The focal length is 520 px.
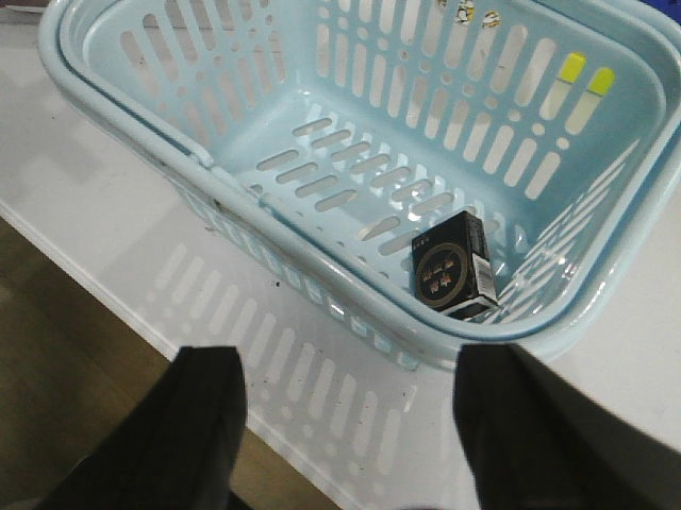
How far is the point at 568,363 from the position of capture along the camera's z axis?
15.16 inches

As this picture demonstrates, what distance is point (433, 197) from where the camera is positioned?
44.4 centimetres

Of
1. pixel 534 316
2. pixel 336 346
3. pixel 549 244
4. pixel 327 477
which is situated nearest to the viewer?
pixel 534 316

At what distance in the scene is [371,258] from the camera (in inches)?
16.42

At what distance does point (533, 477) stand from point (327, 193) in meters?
0.379

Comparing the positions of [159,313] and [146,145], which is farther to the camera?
[159,313]

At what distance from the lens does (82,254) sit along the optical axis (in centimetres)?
42.6

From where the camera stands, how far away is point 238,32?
1.291 ft

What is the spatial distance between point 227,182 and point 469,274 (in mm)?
185

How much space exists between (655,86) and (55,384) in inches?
49.32

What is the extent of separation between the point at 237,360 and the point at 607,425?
6.8 cm

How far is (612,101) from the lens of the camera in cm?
31.0

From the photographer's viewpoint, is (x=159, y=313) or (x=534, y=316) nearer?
(x=534, y=316)

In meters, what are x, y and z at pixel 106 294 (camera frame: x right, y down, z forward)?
(-0.180, 0.041, 0.411)

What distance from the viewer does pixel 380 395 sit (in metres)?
0.375

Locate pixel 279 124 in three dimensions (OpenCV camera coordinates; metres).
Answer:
(-0.052, -0.107, 0.476)

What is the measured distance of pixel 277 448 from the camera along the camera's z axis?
36.0 cm

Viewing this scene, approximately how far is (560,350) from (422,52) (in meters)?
0.254

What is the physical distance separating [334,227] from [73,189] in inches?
8.96

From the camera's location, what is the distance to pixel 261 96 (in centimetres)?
45.6

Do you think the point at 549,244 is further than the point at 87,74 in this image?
Yes

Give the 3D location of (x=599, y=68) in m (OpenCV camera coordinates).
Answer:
(0.152, -0.101, 0.306)

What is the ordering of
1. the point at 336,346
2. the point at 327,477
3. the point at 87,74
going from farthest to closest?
the point at 336,346
the point at 327,477
the point at 87,74
